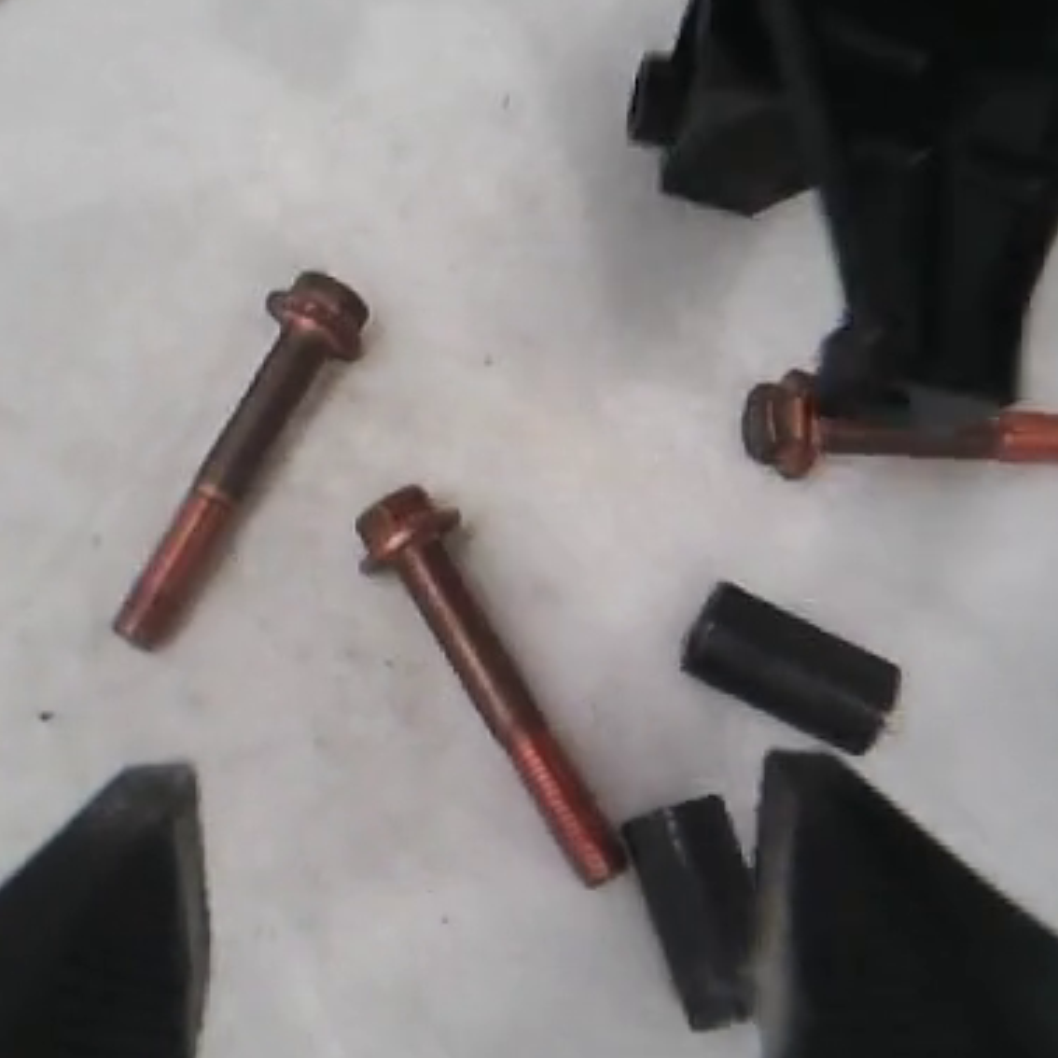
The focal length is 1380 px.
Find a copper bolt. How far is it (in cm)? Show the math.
Position in the image: (401, 533)
Edges: (388, 496), (574, 869)
Span in pixels = sqrt((574 - 388)**2 + (869 - 496)**2) = 417 px
Actual span ~ 7.0 cm
Depth = focal length * actual span / span in pixels = 1380 * 7.0 / 417 = 23.2 cm
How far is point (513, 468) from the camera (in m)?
0.26
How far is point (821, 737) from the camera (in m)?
0.24
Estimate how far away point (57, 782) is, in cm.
23.4
